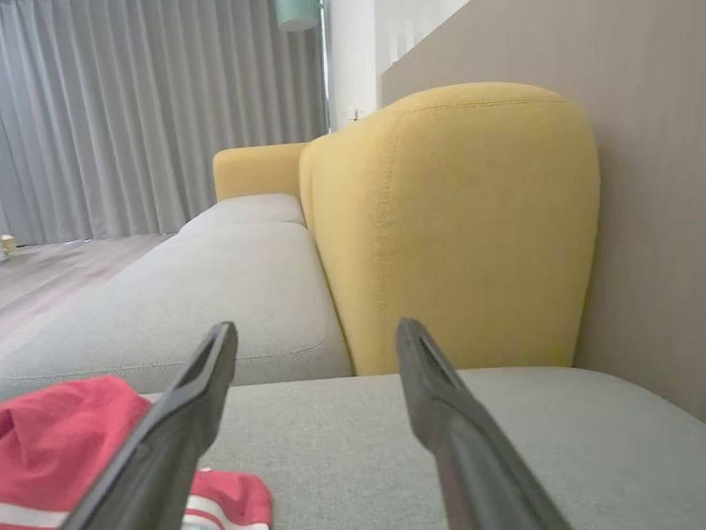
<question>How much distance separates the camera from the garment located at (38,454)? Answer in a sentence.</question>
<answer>The garment located at (38,454) appears at a camera distance of 19cm.</answer>
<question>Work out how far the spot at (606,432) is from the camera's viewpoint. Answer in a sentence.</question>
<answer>Along the camera's viewing axis, the spot at (606,432) is 34cm out.</answer>
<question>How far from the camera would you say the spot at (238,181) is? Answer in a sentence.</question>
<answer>The depth at the spot at (238,181) is 276cm.</answer>
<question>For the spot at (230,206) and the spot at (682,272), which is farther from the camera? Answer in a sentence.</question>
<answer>Measured from the camera, the farther of the spot at (230,206) and the spot at (682,272) is the spot at (230,206).</answer>
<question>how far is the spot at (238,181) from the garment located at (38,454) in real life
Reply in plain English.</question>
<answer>Straight-line distance, the garment located at (38,454) to the spot at (238,181): 274cm.</answer>
